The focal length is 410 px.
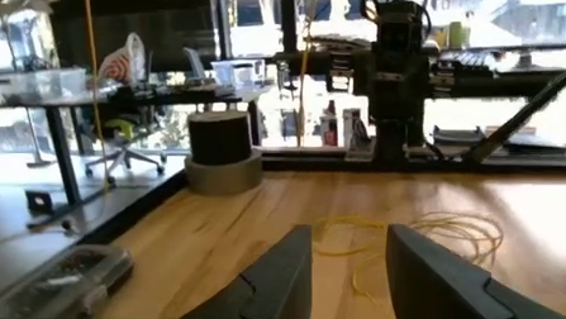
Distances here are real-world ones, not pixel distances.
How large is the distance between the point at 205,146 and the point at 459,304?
663mm

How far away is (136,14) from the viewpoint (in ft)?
11.225

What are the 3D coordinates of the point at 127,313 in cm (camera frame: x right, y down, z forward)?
(-15.1, 14.9, 39.9)

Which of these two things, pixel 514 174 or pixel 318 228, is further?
pixel 514 174

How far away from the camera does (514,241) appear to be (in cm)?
47.2

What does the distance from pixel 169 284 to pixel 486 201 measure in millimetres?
453

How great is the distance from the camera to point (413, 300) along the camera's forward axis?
8.0 centimetres

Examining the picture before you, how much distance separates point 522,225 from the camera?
1.672ft

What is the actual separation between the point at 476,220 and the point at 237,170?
38.2 cm

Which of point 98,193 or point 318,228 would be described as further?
point 98,193

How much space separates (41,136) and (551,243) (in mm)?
4439

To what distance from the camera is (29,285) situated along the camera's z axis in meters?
0.400

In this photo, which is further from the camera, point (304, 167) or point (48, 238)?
point (48, 238)

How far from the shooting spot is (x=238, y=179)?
70.7 centimetres

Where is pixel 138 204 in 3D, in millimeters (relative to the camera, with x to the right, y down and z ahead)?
(-223, 70, 642)

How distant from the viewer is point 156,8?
3.384m

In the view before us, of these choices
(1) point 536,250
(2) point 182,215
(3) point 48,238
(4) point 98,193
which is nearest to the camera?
(1) point 536,250

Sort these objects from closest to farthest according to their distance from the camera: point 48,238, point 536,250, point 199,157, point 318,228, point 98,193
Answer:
point 536,250
point 318,228
point 199,157
point 48,238
point 98,193

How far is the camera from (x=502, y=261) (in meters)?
0.438

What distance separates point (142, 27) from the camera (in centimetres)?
344.2

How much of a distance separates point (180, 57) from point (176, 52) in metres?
0.050

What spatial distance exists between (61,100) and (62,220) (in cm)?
86.5

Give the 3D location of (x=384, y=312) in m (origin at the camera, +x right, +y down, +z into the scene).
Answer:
(0.096, 0.145, 0.381)
